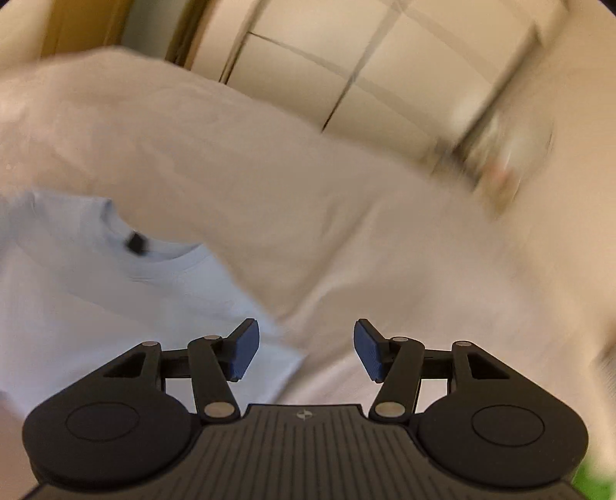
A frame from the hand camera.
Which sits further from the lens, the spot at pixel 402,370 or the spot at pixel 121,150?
spot at pixel 121,150
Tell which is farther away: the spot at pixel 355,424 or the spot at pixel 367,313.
spot at pixel 367,313
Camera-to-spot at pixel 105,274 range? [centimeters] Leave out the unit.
27.2
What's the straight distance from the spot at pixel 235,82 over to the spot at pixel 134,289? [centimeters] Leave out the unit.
170.5
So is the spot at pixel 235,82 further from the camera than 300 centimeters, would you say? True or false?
False.
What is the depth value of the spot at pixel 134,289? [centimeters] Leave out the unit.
28.1
